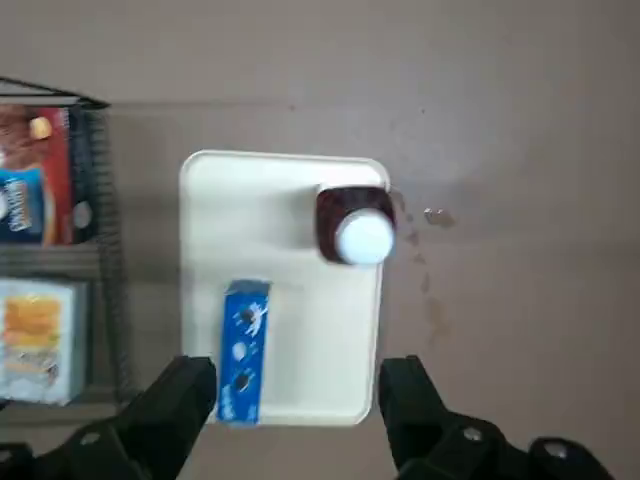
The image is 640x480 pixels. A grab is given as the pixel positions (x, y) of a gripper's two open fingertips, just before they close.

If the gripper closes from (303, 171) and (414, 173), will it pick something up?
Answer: No

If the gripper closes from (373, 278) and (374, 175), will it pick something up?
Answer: Yes

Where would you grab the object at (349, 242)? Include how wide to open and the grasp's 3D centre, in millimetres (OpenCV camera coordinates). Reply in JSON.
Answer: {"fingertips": [[321, 259], [400, 201]], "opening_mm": 75, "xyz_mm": [28, -10, 297]}

